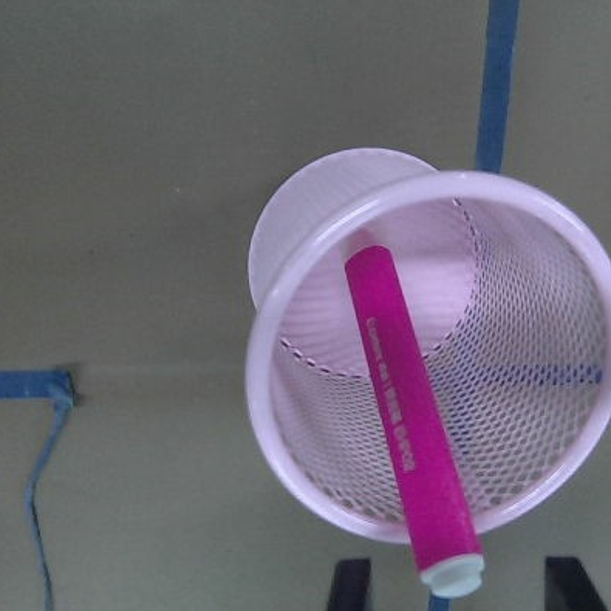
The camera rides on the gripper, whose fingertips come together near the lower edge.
Question: How far in front of the end effector tip, along its axis, is the pink pen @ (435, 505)? In centimeters, please.
Answer: 1.1 centimetres

Question: What's the horizontal offset of the pink pen from the tool tip in this view? In centimeters, please.
Answer: left: 0.5 centimetres

Question: up or down, tool frame, gripper line to the pink pen, how far
In centimeters, please.
Answer: up: 1.8 centimetres

